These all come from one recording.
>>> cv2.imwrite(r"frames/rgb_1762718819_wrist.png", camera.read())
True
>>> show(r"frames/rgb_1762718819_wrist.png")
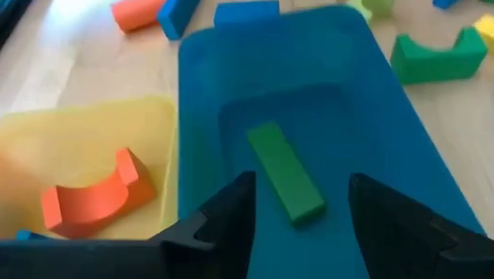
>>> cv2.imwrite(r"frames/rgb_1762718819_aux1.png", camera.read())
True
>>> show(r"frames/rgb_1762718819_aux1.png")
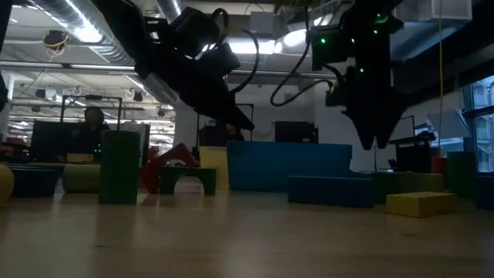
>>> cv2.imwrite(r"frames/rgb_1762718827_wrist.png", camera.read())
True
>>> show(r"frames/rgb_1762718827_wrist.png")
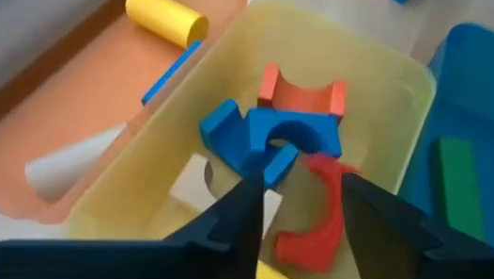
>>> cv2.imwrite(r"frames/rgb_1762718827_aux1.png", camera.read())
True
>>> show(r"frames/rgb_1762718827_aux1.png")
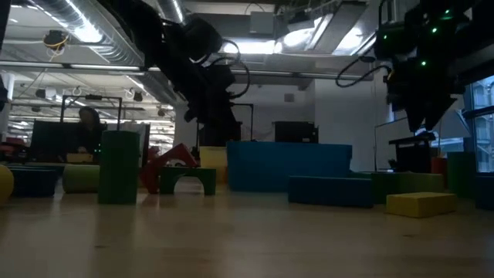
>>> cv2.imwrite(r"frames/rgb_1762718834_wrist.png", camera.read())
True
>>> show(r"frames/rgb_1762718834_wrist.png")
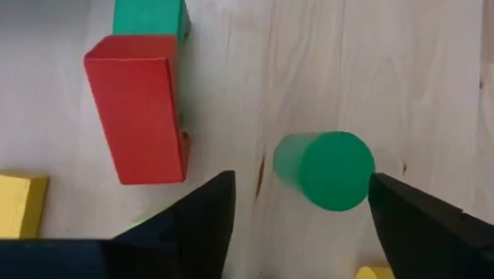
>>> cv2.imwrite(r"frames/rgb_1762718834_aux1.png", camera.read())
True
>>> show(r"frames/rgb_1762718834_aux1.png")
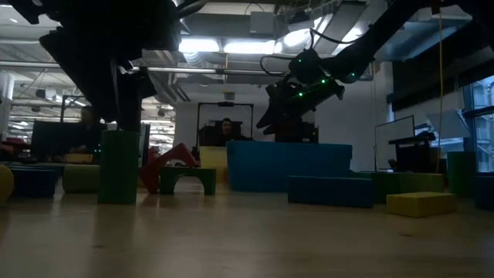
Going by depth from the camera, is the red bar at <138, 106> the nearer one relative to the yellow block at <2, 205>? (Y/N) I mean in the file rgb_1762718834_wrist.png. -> Y
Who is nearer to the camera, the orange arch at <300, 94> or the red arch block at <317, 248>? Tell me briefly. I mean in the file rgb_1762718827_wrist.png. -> Going with the red arch block.
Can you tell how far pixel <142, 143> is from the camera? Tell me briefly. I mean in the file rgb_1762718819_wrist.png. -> Estimated at 21.9 cm.
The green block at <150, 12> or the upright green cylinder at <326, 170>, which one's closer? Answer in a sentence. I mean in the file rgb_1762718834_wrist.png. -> The closer one is the upright green cylinder.
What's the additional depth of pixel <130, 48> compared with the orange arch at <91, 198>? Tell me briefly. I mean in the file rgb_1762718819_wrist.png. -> 11.5 cm.
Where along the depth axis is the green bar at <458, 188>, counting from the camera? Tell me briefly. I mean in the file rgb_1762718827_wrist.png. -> Approximately 19.7 cm.
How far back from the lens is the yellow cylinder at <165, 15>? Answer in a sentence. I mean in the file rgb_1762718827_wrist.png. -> I'd estimate 23.5 cm.
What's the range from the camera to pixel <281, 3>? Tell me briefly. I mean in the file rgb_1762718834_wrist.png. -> Looks like 17.4 cm.
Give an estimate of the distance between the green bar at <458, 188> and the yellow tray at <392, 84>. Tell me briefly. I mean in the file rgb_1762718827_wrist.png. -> Straight line: 8.5 cm.
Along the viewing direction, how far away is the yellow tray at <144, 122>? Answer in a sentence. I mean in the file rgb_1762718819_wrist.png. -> I'd say 20.3 cm.
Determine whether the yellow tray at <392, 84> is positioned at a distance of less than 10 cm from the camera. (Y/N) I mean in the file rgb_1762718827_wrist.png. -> N
